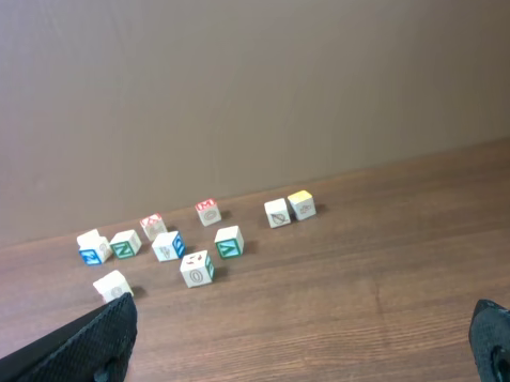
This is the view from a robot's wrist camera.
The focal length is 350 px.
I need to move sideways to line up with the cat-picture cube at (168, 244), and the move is 19.1 cm left.
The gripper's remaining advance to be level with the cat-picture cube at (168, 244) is 33.3 cm.
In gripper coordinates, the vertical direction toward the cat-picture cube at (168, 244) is down.
